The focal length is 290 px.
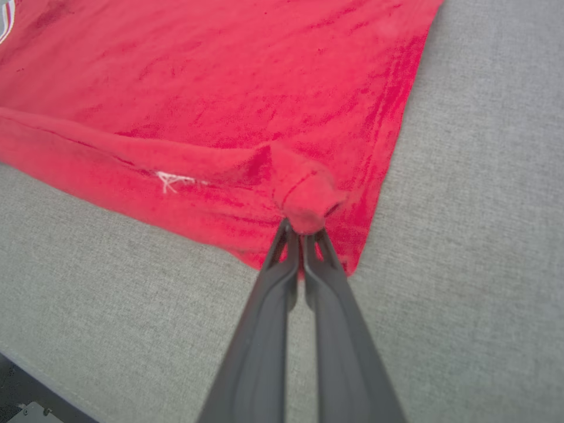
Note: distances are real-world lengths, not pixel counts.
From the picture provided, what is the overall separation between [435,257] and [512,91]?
0.128m

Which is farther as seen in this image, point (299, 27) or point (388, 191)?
point (299, 27)

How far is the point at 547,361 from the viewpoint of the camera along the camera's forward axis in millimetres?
130

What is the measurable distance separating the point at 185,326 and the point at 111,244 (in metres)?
0.077

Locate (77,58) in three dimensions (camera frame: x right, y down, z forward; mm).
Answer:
(-187, -140, 264)

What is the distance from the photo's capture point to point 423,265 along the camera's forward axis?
0.153m

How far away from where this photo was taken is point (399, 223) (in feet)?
0.530

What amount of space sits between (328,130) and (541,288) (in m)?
0.148

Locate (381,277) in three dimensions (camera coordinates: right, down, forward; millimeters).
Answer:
(54, 36, 155)

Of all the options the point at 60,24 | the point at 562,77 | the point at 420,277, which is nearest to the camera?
the point at 420,277

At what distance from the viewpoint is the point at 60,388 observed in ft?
0.584

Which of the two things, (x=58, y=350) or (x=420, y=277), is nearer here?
(x=420, y=277)

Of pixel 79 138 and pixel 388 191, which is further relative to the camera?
pixel 79 138

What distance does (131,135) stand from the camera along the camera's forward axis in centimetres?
21.4

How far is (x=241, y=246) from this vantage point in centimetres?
16.3

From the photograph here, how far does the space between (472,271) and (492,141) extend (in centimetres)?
8.3

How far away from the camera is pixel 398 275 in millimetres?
154

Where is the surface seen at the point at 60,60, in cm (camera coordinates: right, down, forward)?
(-20.6, -14.0, 26.8)

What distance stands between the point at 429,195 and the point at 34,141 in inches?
11.13

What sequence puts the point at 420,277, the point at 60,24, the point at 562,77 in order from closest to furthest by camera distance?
the point at 420,277
the point at 562,77
the point at 60,24

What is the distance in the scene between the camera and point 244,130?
0.200 metres

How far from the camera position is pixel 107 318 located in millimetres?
183

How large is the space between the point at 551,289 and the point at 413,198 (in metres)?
0.084
